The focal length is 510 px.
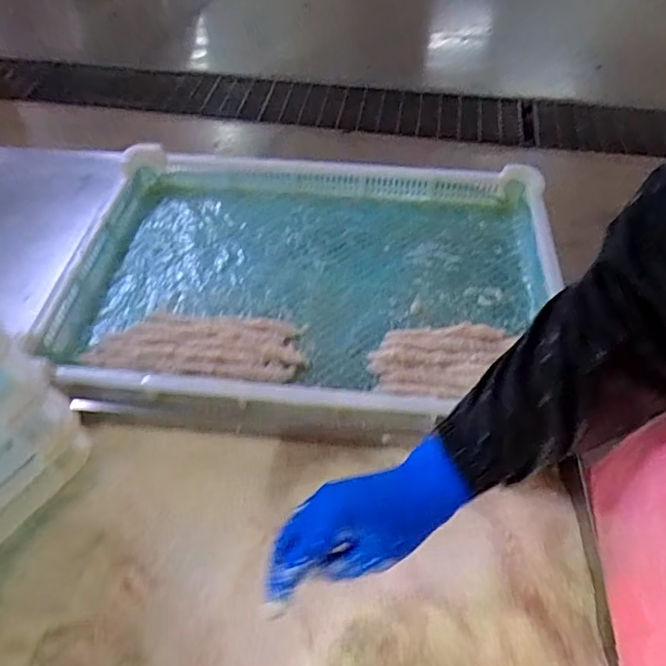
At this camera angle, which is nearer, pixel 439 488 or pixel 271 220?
pixel 439 488

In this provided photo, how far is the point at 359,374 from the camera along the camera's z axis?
55.9 cm

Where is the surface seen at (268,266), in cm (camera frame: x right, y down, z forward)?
(-8.4, -8.8, 66.5)

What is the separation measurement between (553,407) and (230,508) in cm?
33.2

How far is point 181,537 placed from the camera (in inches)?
20.10

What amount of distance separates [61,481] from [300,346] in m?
0.27

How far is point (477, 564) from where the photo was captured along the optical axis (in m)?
0.46

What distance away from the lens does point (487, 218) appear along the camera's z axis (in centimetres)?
71.8

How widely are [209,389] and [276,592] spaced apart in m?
0.20

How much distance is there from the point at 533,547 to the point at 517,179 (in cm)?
47.3

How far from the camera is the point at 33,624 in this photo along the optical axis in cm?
45.2

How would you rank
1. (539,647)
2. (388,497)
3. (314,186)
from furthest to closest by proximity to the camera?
(314,186), (539,647), (388,497)

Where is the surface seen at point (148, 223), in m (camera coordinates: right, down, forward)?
(-0.263, -0.157, 0.724)

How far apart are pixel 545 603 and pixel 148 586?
0.36 meters

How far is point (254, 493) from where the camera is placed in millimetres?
525

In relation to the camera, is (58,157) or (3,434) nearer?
(3,434)

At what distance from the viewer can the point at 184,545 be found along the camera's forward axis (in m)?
0.51

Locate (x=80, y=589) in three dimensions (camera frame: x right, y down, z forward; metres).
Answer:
(-0.237, 0.240, 0.476)

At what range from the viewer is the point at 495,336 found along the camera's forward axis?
1.895 ft

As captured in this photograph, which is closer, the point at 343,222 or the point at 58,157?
the point at 343,222

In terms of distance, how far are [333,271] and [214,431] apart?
10.03 inches

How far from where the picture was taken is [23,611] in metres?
0.46

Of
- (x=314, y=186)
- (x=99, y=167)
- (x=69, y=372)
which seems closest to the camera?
(x=69, y=372)
